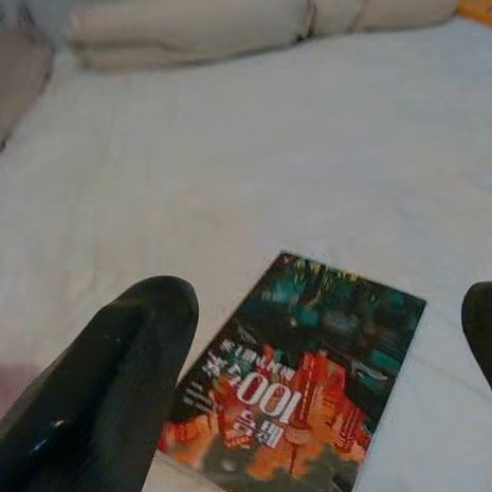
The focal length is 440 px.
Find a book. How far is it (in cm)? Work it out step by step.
Location: (280, 402)
Edge pixels: (205, 350), (379, 419)
Span in pixels = sqrt((379 - 205)^2 + (419 - 350)^2) = 187 px
Actual span ≈ 14.2 cm
Distance = focal length * actual span / span in pixels = 440 * 14.2 / 187 = 33.4 cm
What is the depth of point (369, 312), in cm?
36.4
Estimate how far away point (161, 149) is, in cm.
61.5
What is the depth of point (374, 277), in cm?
40.2
